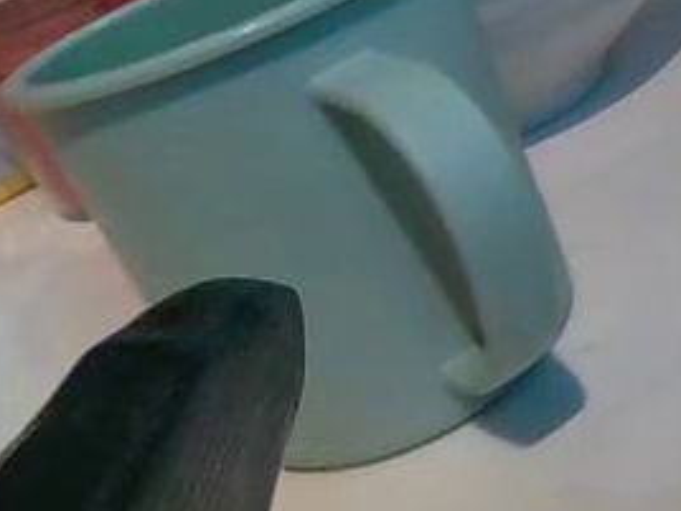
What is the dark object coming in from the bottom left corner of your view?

It looks like a finger of my own gripper.

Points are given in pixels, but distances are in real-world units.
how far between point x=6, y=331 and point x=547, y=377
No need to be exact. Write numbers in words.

one hundred ninety-six millimetres

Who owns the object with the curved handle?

I can't tell from the photo.

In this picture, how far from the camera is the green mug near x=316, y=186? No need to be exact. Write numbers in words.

one hundred sixty-two millimetres

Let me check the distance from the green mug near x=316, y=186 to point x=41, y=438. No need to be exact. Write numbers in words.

ninety-two millimetres

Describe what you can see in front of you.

A pale green-blue mug with a curved handle fills most of the view, standing on a white surface. A dark gripper finger reaches in from the bottom left. Behind the mug are blurry reddish and pinkish things at the left, and something pale with a blue area near it at the upper right.

